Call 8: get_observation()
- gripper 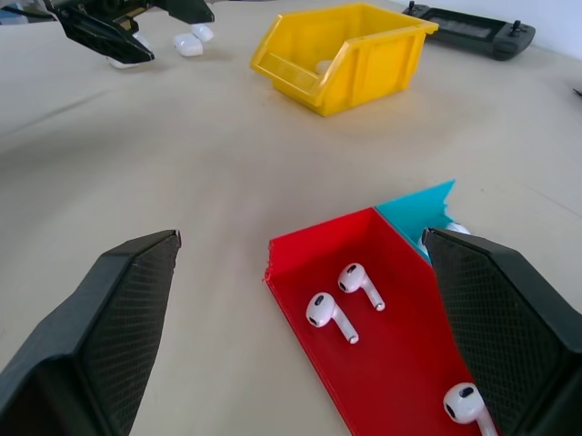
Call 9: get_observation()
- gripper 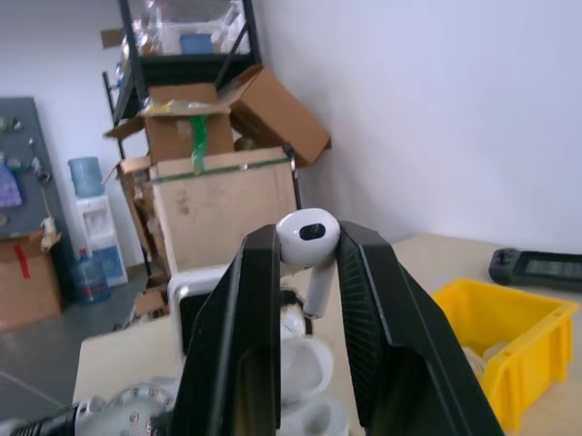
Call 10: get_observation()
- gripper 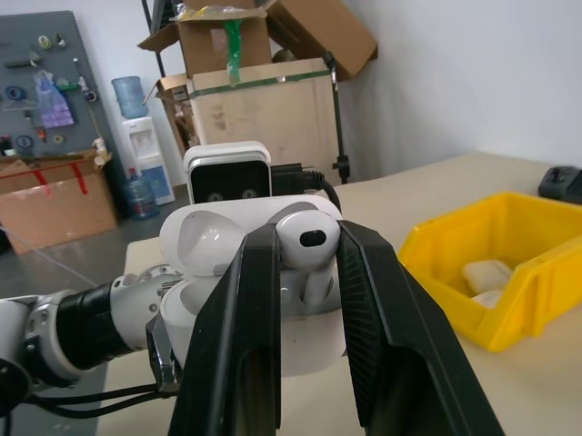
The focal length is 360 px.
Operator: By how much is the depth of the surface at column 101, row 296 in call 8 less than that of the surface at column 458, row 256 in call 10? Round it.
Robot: 32 centimetres
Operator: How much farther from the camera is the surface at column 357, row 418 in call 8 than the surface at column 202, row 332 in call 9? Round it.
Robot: 10 centimetres
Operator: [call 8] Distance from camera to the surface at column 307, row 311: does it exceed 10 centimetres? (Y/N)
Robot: Y
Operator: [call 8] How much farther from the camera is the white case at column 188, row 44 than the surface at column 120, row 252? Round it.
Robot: 42 centimetres
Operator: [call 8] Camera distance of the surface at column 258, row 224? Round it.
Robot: 26 centimetres
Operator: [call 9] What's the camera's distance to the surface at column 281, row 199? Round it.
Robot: 116 centimetres
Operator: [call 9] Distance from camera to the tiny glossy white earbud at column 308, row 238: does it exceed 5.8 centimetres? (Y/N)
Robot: Y
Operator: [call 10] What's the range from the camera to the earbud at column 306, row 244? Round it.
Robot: 9 centimetres
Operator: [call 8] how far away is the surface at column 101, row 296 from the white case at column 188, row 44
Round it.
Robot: 51 centimetres
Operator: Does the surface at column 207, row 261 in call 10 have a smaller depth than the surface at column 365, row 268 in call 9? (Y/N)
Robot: N
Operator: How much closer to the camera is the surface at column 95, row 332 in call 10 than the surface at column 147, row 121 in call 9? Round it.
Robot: 74 centimetres
